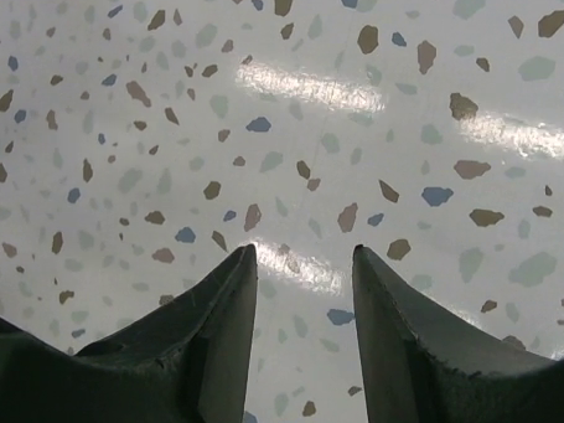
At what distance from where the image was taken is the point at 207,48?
14.63 inches

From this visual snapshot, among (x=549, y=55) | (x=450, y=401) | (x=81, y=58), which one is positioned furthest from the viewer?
(x=81, y=58)

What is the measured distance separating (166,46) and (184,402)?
366 mm

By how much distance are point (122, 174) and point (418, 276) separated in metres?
0.250

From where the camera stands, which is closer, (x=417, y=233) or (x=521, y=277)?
(x=521, y=277)

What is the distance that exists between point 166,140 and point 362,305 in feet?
0.979

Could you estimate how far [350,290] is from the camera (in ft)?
1.068

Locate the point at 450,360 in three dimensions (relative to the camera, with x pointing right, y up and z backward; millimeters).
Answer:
(23, -20, -64)

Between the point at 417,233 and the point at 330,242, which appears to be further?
the point at 330,242

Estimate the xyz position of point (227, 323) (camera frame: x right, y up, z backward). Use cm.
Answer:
(-1.0, -2.2, -9.6)

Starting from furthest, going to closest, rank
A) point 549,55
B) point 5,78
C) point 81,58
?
point 5,78
point 81,58
point 549,55

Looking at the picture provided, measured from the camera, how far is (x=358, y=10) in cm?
32.1

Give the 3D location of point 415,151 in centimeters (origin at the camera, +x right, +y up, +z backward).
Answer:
(8.6, 3.8, -30.7)

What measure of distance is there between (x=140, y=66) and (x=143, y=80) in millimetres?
12

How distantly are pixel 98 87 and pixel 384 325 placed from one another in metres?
0.392

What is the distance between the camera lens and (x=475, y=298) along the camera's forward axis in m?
0.292

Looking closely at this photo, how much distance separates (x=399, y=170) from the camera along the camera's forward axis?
12.24 inches

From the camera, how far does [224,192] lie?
0.366m

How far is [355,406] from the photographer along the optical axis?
12.79 inches

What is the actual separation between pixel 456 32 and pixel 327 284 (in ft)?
0.599

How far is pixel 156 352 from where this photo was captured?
0.072 meters

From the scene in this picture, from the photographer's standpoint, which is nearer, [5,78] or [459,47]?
[459,47]

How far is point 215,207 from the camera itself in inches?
14.55
